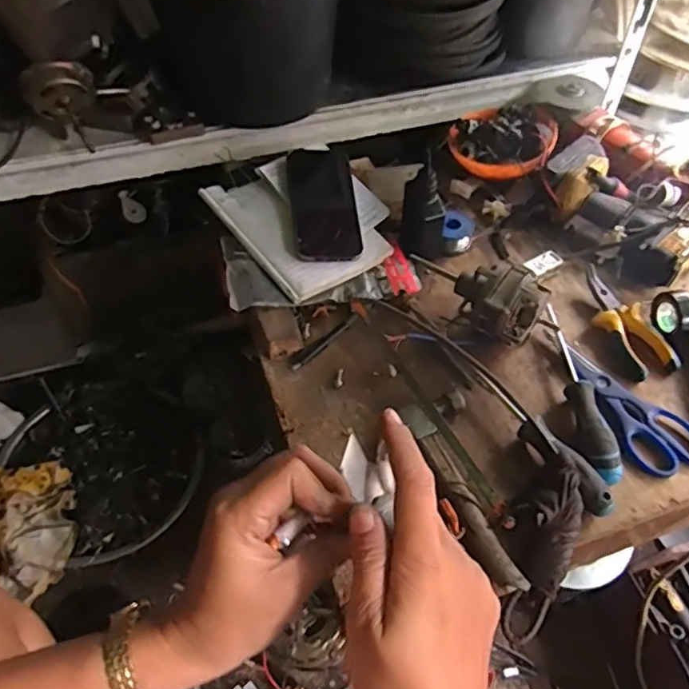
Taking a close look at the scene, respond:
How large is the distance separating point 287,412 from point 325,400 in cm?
4.5

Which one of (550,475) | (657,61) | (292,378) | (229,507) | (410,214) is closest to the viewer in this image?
(229,507)

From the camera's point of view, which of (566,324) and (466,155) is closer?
(566,324)

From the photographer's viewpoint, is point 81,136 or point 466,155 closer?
point 81,136

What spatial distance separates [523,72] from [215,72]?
0.448 meters

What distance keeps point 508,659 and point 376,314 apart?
0.495 m

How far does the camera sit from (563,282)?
0.726 metres

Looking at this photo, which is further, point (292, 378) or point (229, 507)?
point (292, 378)

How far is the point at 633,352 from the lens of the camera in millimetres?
640

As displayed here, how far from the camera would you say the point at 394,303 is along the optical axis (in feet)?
2.328

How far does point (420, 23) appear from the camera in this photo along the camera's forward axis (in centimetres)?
79.8

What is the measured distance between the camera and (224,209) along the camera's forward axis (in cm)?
73.7

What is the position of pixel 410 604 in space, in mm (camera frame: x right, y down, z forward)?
(30, 119, 255)

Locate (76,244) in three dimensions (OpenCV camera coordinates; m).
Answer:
(-0.408, -0.151, 0.899)

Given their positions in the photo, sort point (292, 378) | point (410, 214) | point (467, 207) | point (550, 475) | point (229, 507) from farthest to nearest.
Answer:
point (467, 207) > point (410, 214) > point (292, 378) > point (550, 475) > point (229, 507)

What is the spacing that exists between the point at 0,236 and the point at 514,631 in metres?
1.040

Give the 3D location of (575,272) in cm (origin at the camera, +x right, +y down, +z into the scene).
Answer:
(29.4, -9.0, 73.5)

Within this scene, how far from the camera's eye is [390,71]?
2.837 feet

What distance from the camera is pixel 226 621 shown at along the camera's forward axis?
281 mm

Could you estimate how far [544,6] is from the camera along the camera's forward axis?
2.803 feet

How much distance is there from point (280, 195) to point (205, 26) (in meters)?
0.209

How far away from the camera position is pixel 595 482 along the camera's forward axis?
52.0cm

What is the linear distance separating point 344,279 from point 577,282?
295 mm
